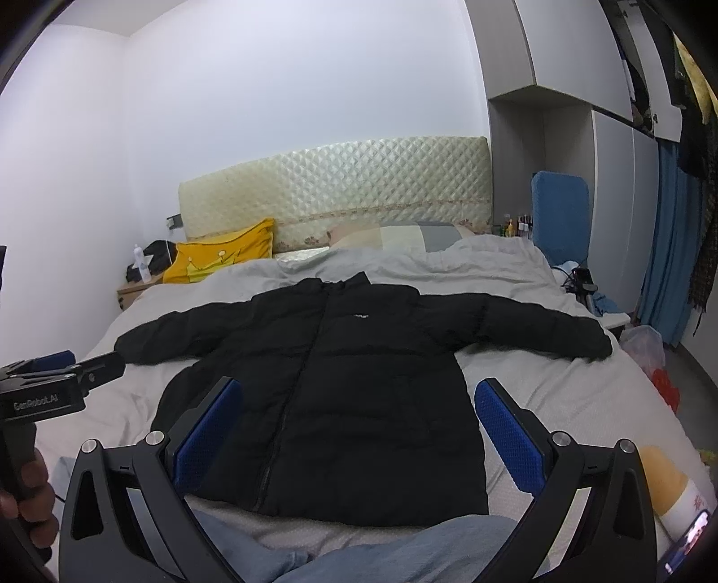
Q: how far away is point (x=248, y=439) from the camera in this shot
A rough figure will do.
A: Looks like 34 centimetres.
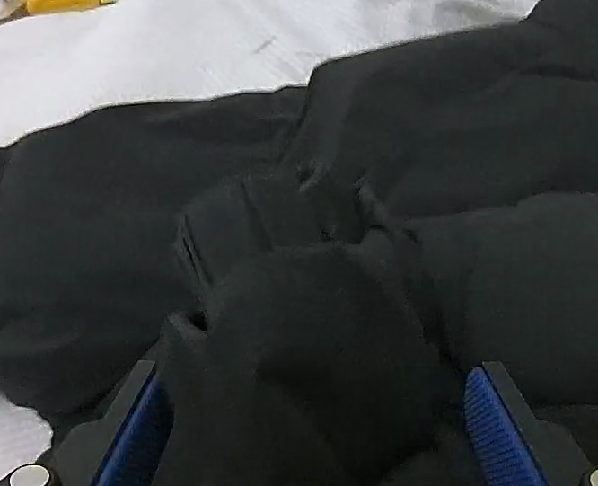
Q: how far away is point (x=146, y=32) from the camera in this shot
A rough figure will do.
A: Looks like 45 centimetres.
